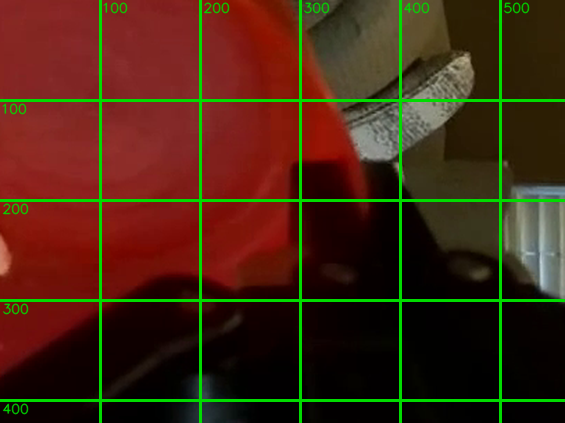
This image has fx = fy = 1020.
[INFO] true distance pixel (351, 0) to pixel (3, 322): 131.2 centimeters
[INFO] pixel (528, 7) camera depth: 251.1 centimeters
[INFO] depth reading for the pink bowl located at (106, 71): 18.3 centimeters
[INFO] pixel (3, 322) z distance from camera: 20.6 centimeters
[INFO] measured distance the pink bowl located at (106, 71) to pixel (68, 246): 4.3 centimeters
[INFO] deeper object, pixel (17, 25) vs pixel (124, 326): Pixel (17, 25)
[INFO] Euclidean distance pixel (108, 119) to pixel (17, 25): 2.5 centimeters
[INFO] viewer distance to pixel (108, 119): 19.0 centimeters
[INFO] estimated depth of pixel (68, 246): 20.8 centimeters
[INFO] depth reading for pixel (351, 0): 146.6 centimeters
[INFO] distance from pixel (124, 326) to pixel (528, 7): 252.3 centimeters
